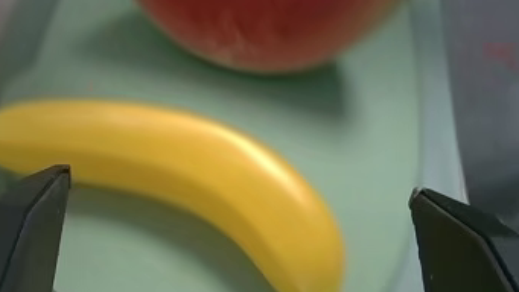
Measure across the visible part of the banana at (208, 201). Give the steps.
Real span ≈ 14.0 cm
Edges: (37, 101), (341, 280)
Span in pixels = √((341 - 37)² + (280 - 101)²) = 353 px
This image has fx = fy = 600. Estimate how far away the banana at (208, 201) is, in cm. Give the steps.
Distance = focal length × real span / span in pixels = 600 × 14.0 / 353 = 23.8 cm
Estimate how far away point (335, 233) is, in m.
0.23
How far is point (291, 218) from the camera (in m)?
0.23
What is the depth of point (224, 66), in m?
0.29
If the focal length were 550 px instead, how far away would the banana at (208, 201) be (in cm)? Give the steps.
Distance = focal length × real span / span in pixels = 550 × 14.0 / 353 = 21.8 cm
